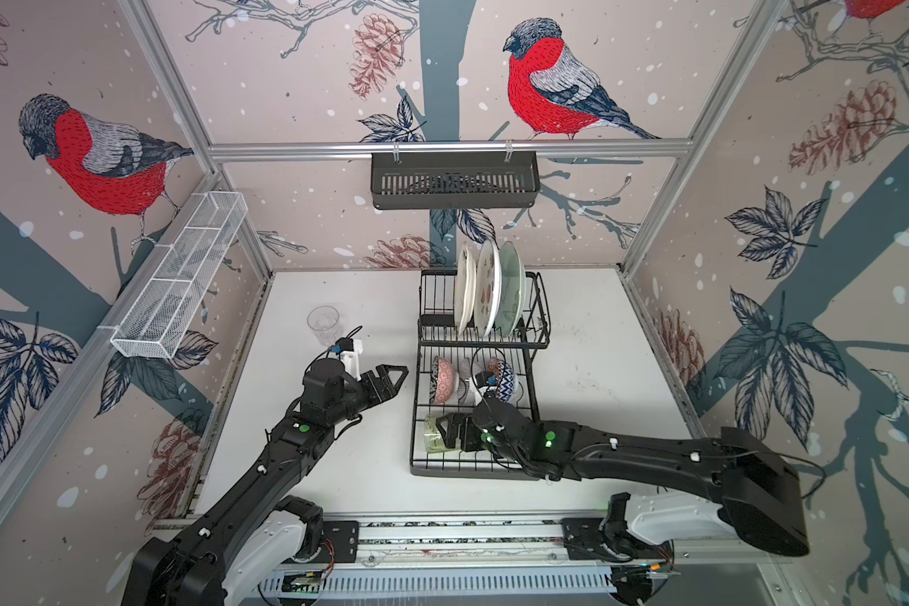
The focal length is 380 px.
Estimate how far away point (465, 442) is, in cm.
69.5
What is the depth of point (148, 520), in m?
0.76
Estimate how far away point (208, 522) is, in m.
0.46
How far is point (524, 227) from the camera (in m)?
1.16
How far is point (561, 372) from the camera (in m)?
1.00
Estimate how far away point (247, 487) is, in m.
0.49
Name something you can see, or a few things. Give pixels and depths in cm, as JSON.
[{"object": "clear plastic cup", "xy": [326, 321], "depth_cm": 106.7}, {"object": "white patterned plate", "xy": [490, 308], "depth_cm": 69.1}, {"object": "cream plate", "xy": [464, 290], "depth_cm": 69.4}, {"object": "aluminium base rail", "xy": [414, 557], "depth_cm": 73.4}, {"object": "pale green plate", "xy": [511, 305], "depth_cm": 71.1}]
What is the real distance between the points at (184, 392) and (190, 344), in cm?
11.2
